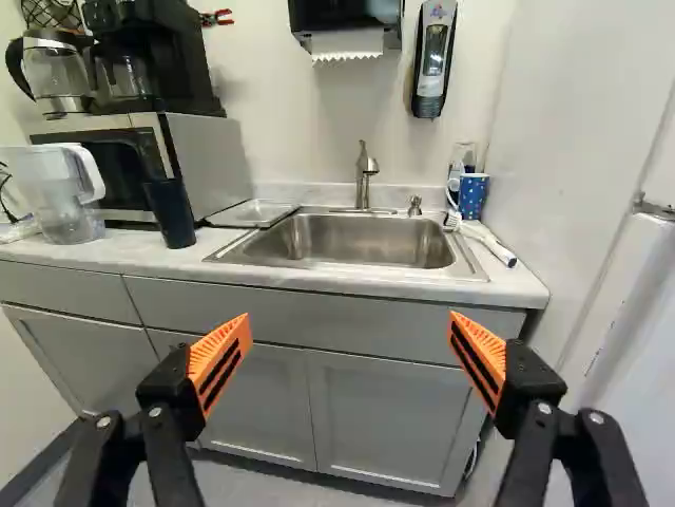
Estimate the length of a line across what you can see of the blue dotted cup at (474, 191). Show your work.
Physical span ≈ 14.4 cm
Opposite edges: (474, 173), (474, 219)
Apparent span = 219 - 173 = 46 px
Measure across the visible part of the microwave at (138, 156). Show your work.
Physical span ≈ 30.9 cm
Opposite edges: (138, 113), (140, 222)
Apparent span = √((140 - 138)² + (222 - 113)²) = 109 px
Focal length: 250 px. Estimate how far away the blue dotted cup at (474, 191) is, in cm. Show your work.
Distance = focal length × physical span / apparent span = 250 × 14.4 / 46 = 78.3 cm
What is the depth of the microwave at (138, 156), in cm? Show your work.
Distance = focal length × physical span / apparent span = 250 × 30.9 / 109 = 70.9 cm
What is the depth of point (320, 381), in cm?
65.0
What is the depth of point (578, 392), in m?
0.365
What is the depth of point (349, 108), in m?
0.922
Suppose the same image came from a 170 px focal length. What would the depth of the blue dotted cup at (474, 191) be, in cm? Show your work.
Distance = focal length × physical span / apparent span = 170 × 14.4 / 46 = 53.2 cm
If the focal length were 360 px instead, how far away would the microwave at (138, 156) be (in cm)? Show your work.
Distance = focal length × physical span / apparent span = 360 × 30.9 / 109 = 102.1 cm
